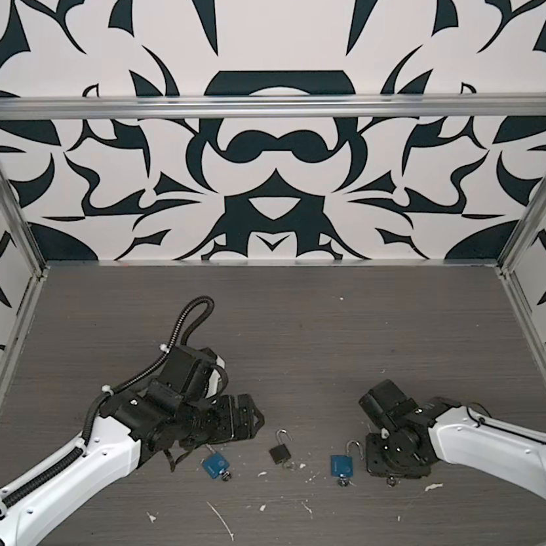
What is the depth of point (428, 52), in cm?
89.7
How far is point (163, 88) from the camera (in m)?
0.945
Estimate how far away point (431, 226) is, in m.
1.211
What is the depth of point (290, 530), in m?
0.843
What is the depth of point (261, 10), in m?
0.841
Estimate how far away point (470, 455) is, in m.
0.602
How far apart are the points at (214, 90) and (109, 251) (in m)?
0.504
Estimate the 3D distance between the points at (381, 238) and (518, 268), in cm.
36.9
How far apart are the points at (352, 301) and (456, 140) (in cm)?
41.3
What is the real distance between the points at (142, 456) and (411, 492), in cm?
53.3
